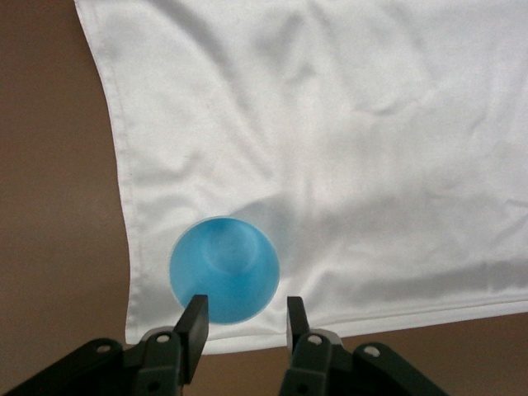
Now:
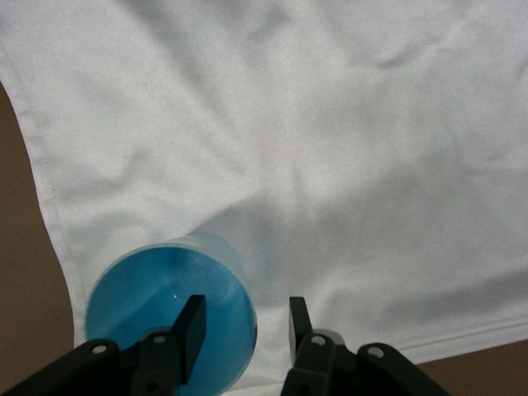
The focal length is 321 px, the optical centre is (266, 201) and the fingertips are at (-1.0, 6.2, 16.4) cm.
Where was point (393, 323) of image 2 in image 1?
[366, 299]
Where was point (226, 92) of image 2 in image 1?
[265, 119]
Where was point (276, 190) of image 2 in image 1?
[293, 193]
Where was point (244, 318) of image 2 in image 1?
[260, 284]
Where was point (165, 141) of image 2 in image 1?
[216, 148]
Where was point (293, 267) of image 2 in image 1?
[298, 250]
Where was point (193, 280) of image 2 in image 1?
[224, 251]
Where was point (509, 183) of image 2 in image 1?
[458, 206]
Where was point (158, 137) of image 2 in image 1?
[211, 144]
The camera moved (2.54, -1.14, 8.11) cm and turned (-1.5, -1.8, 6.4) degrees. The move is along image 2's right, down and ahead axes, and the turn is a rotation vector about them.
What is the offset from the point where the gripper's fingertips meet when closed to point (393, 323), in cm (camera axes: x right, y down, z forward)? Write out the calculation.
Same point in image 1: (366, 299)
Lens distortion: small
Without the rotation = (366, 299) rotated by (1.5, 1.8, -6.4) degrees = (386, 279)
Disparity in y = 279 - 323 = -44 px
Pixels from centre = 279 - 201 = 78 px
Depth = (focal length * move down - pixels from centre * move ahead) / disparity = (321 * (-1.14) - 78 * 8.11) / (-44) = (-365.94 - 632.58) / (-44) = -998.52 / (-44) = 22.7 cm
Right of the camera = (x - centre x) * depth / focal length = (393 - 266) * 22.7 / 321 = 9.0 cm
Down from the camera = (y - centre y) * depth / focal length = (323 - 201) * 22.7 / 321 = 8.6 cm
From the fingertips = (right, down, depth) - fingertips = (9.0, 8.6, 22.7) - (-1.0, 6.2, 16.4) = (10.0, 2.4, 6.3) cm
Between the fingers? no
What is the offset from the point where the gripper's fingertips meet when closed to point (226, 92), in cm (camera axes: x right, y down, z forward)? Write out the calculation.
Same point in image 1: (265, 119)
Lens distortion: small
Without the rotation = (265, 119) rotated by (1.5, 1.8, -6.4) degrees = (265, 110)
Disparity in x = 265 - 226 = 39 px
Pixels from centre = 265 - 266 = -1 px
Depth = (focal length * move right - pixels from centre * move ahead) / disparity = (321 * 2.54 - (-1) * 8.11) / 39 = (815.34 - (-8.11)) / 39 = 823.45 / 39 = 21.1 cm
Right of the camera = (x - centre x) * depth / focal length = (226 - 266) * 21.1 / 321 = -2.6 cm
Down from the camera = (y - centre y) * depth / focal length = (92 - 201) * 21.1 / 321 = -7.2 cm
From the fingertips = (right, down, depth) - fingertips = (-2.6, -7.2, 21.1) - (-1.0, 6.2, 16.4) = (-1.6, -13.4, 4.7) cm
Between the fingers? no
